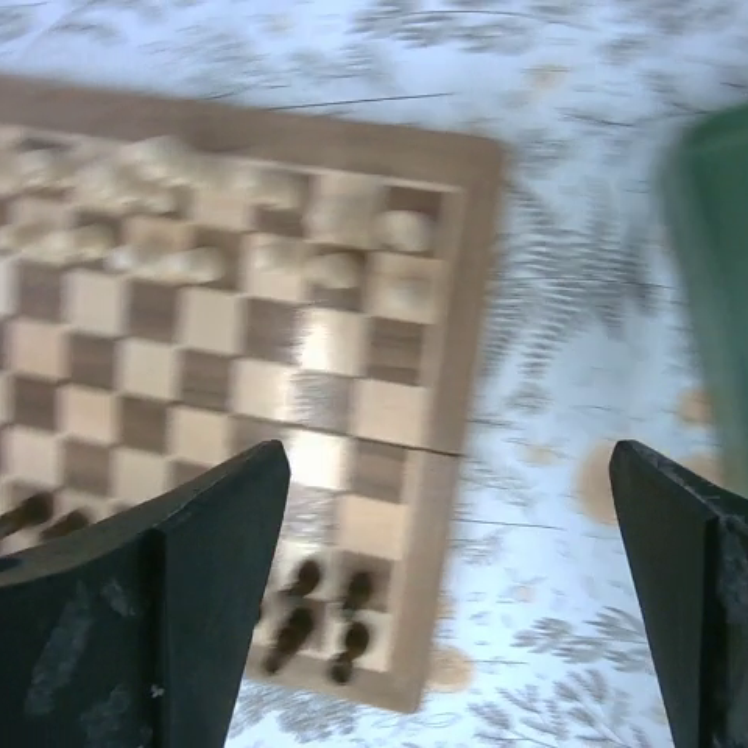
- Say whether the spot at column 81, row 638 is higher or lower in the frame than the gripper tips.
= lower
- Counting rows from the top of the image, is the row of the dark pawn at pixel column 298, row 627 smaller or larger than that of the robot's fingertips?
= larger
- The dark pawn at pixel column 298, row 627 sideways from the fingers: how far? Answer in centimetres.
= 7.4 left
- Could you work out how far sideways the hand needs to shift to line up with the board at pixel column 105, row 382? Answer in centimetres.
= 17.3 left
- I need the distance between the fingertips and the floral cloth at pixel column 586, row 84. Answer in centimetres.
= 21.4
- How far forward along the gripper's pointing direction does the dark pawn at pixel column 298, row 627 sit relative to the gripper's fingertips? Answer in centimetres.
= 2.0
